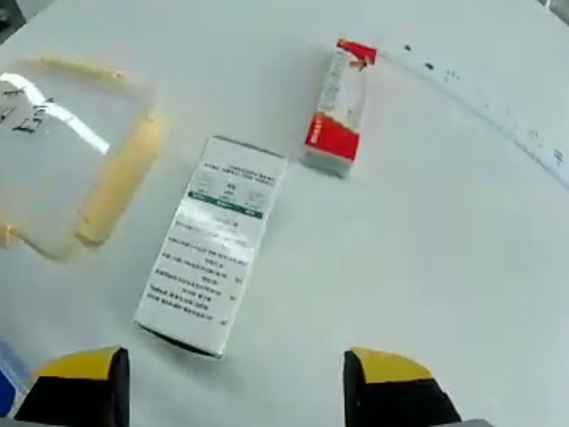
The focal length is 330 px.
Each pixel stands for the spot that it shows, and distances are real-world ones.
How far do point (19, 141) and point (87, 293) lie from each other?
15.7 centimetres

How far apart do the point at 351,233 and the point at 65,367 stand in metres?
0.202

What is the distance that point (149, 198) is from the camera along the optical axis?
23.3 centimetres

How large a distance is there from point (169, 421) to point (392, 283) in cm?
17.8

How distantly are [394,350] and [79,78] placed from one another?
0.353 metres

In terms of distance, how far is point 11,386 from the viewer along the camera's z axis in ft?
0.389

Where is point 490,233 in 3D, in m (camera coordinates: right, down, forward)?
(0.182, 0.018, 0.254)

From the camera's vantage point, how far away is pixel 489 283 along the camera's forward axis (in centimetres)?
23.6

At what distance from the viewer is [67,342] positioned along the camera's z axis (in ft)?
0.607

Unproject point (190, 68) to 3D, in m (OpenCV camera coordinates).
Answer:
(-0.086, -0.138, 0.287)

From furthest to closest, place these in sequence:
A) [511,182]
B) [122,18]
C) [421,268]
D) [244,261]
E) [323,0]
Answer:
[323,0], [122,18], [511,182], [421,268], [244,261]

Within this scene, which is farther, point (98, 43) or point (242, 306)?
point (98, 43)

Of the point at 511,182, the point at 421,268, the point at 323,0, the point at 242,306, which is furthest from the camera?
the point at 323,0

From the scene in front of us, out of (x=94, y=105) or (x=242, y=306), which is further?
(x=94, y=105)

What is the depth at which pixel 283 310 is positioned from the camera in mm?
214

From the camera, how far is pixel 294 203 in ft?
0.801

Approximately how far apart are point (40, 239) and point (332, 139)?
23.3 cm

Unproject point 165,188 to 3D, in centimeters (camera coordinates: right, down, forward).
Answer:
(-8.8, -1.8, 23.8)

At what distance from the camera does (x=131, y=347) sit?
0.192 meters

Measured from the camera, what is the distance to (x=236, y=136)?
0.261 meters

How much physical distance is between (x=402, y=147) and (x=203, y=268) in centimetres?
19.9

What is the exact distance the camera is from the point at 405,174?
26.5 cm

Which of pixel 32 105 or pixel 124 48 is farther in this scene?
pixel 124 48
